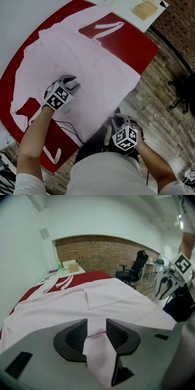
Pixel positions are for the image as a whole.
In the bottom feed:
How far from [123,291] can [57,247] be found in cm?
157.6

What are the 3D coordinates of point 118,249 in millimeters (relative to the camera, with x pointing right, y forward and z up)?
(649, 1449, 1302)

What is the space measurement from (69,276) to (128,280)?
126.1cm

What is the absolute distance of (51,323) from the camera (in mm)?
128

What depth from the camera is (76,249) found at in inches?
43.95

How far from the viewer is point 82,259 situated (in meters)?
1.289

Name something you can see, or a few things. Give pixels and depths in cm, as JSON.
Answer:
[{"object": "patch pocket", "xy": [107, 295], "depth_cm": 23.1}]

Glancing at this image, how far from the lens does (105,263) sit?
5.033ft

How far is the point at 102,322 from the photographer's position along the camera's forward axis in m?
0.140

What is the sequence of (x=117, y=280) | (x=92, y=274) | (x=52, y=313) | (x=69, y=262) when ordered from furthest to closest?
(x=69, y=262)
(x=92, y=274)
(x=117, y=280)
(x=52, y=313)

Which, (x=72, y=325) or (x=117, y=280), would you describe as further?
(x=117, y=280)

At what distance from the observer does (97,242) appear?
1177 mm

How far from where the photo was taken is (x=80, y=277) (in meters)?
0.442

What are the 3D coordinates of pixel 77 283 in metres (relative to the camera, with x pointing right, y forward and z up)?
(-0.131, 0.355, 0.058)

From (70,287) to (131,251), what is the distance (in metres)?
2.414

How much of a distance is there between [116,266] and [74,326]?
6.461ft

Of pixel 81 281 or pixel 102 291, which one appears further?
pixel 81 281

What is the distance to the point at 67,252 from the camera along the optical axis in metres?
1.072
